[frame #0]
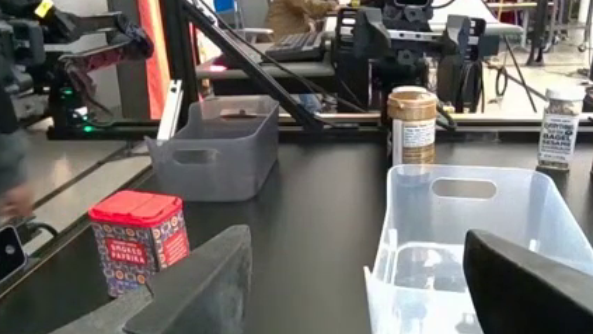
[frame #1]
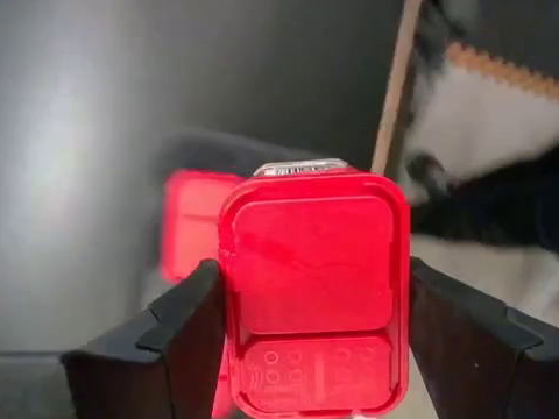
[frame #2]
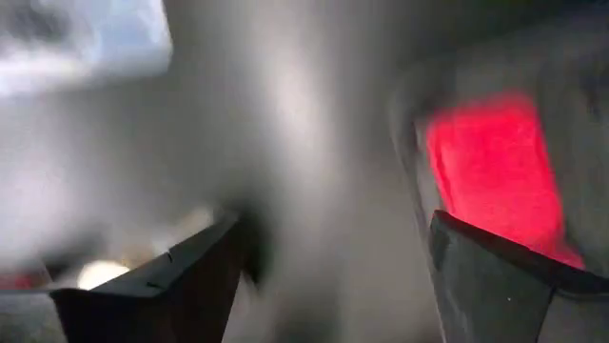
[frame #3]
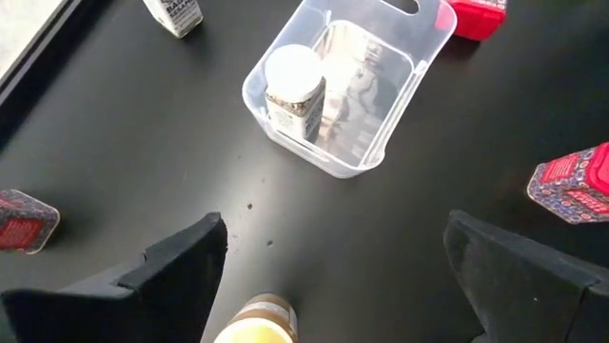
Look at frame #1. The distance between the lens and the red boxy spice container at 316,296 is 9.6 cm.
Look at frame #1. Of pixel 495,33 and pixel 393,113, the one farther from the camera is pixel 495,33.
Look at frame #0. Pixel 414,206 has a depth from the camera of 42.7 cm.
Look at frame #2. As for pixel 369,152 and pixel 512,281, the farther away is pixel 369,152.
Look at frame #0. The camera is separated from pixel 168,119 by 71.6 cm.
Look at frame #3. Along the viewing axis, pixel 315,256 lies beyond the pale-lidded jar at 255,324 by 12.1 cm.
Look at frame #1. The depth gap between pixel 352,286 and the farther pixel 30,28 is 17.4 cm.
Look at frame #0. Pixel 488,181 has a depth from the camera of 40.2 cm.
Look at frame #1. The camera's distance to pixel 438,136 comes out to 123.0 cm.
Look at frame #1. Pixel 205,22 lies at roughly 30.5 cm from the camera.
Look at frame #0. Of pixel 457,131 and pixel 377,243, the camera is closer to pixel 377,243.
